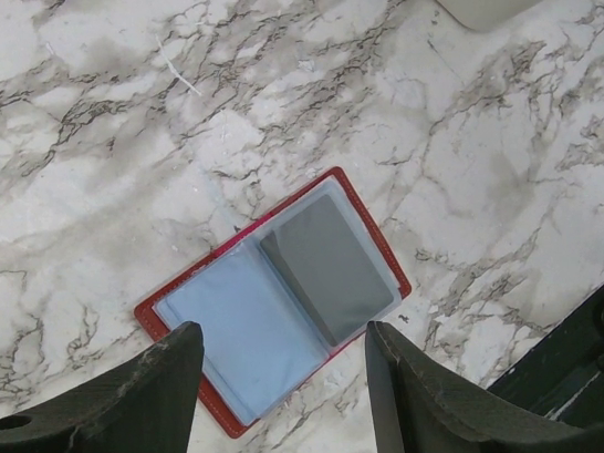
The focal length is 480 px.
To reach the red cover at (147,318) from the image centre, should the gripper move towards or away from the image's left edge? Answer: Towards
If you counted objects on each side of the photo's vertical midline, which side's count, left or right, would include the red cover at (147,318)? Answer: Left
